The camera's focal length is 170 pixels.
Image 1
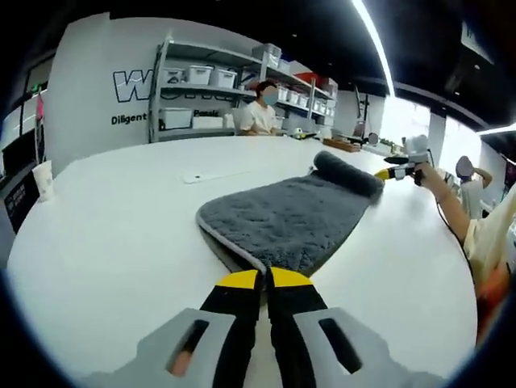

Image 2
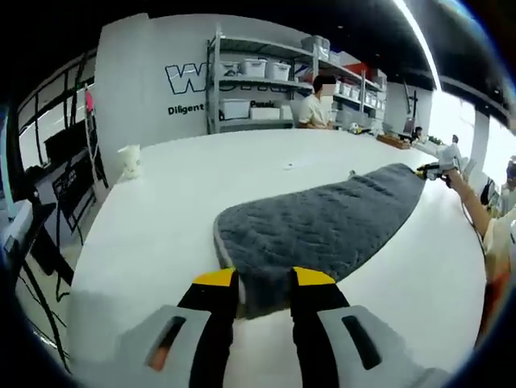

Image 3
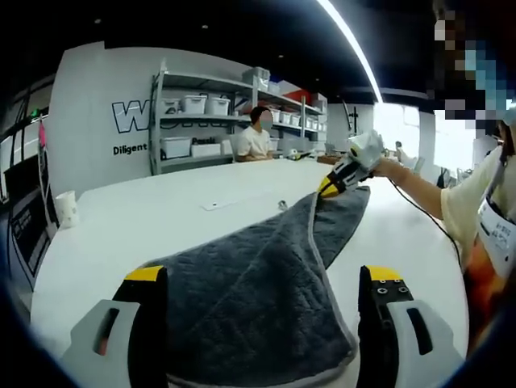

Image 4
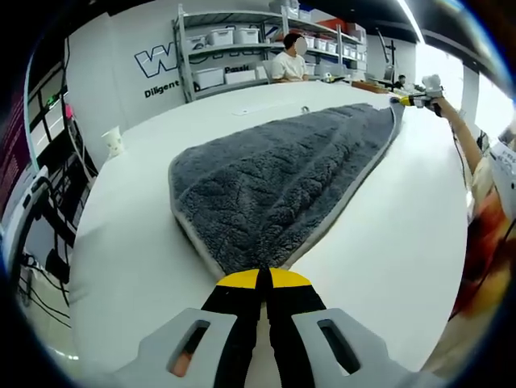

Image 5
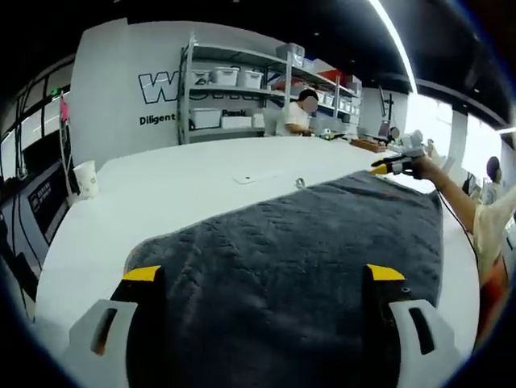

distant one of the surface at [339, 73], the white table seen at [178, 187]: surface at [339, 73]
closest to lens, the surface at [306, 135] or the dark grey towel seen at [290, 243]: dark grey towel seen at [290, 243]
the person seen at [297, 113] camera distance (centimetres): 180
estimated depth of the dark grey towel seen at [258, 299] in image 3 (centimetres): 16
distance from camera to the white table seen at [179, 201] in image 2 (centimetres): 29
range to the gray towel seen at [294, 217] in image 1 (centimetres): 22
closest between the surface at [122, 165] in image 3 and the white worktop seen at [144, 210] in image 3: white worktop seen at [144, 210] in image 3
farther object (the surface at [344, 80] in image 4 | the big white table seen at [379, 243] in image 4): surface at [344, 80] in image 4
